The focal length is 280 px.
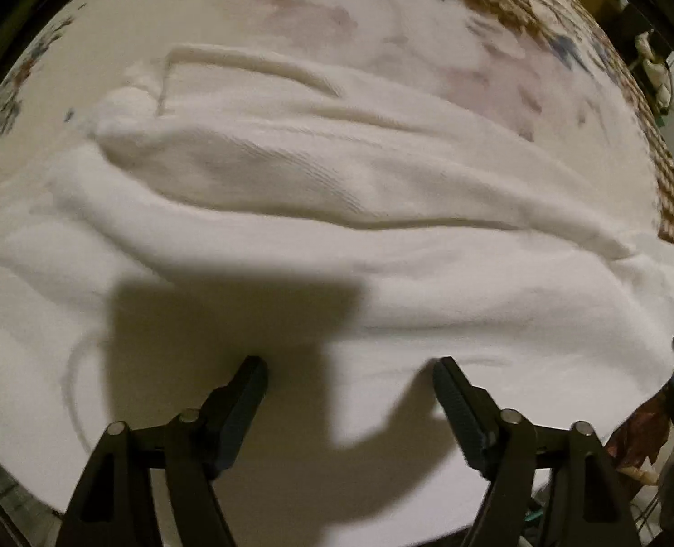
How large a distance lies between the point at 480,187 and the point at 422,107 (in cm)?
4.7

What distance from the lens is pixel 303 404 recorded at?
0.102 m

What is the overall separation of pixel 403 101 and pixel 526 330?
0.126 m

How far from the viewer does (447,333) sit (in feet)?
0.356

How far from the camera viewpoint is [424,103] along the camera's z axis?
0.111 m

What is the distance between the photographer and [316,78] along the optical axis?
10.7 centimetres

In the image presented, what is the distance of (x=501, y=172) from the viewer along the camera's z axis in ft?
0.375

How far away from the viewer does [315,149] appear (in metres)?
0.107

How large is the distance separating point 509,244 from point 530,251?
15mm

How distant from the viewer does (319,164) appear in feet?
0.351

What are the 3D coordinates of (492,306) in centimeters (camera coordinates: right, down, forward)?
(6.9, 1.4, 10.8)

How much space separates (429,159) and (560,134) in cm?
11.1

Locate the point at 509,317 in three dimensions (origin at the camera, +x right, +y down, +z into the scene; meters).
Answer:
(0.080, 0.020, 0.110)

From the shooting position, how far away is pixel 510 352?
4.33 inches
